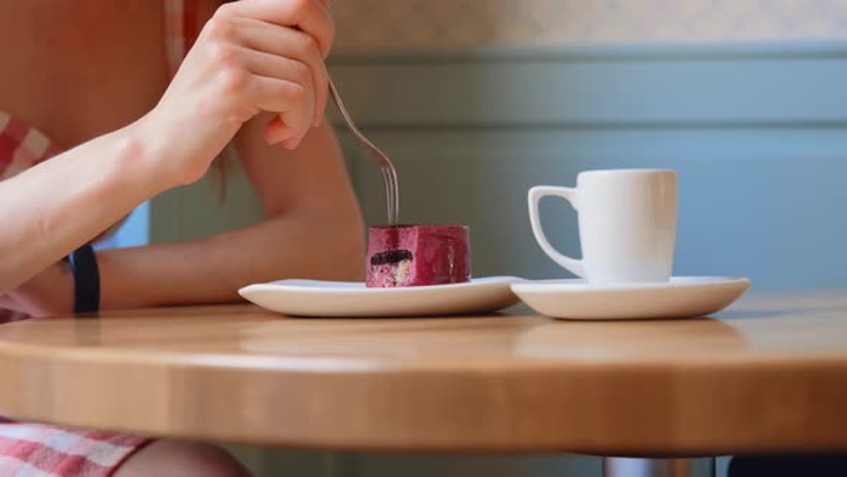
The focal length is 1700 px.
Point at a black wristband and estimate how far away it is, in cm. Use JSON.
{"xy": [85, 280], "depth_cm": 117.6}
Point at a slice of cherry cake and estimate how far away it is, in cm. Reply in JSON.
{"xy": [418, 256], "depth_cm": 106.3}
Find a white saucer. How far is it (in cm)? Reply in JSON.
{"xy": [382, 298], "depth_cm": 99.9}
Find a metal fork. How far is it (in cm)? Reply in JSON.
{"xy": [376, 155], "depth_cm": 118.1}
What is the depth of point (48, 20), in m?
1.384
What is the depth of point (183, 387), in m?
0.767
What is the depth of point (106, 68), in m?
1.399
